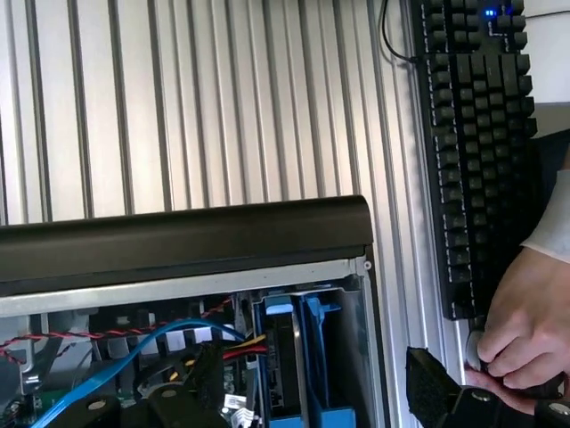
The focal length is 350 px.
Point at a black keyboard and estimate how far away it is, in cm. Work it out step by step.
Location: (476, 84)
Endpoints: (428, 160), (531, 149)
Size in the image = √((531 - 428)² + (160 - 149)²) = 104 px
True size ≈ 11.3 cm
Depth = focal length × true size / size in the image = 350 × 11.3 / 104 = 38.0 cm
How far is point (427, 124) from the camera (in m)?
0.386
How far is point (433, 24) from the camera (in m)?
0.369
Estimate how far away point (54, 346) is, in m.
0.220
